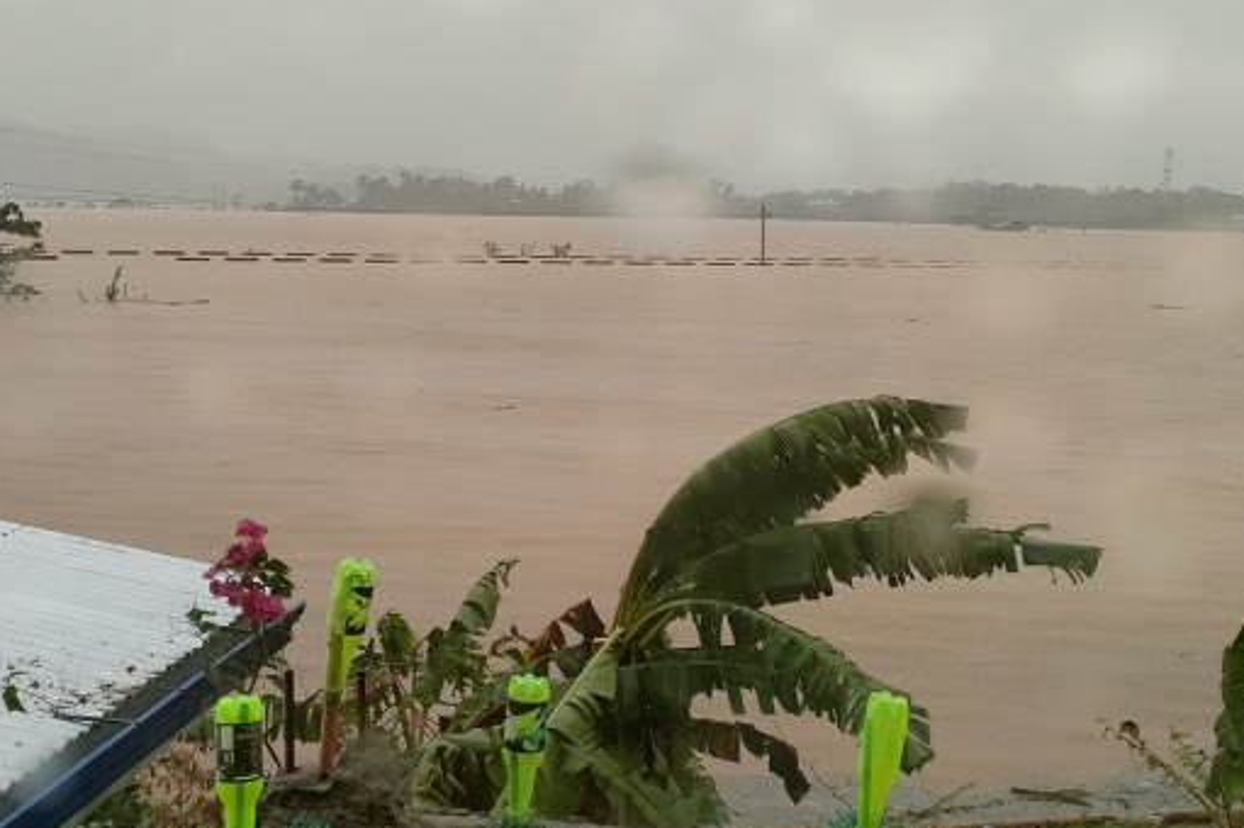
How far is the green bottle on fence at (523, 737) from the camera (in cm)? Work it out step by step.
Edges: (530, 672), (512, 818)
Physical span ≈ 24.7 cm
Span in the image = √((530 - 512)² + (818 - 672)²) = 147 px
Focal length ≈ 1370 px
Distance from the camera = focal length · physical span / span in the image = 1370 · 24.7 / 147 = 230.2 cm
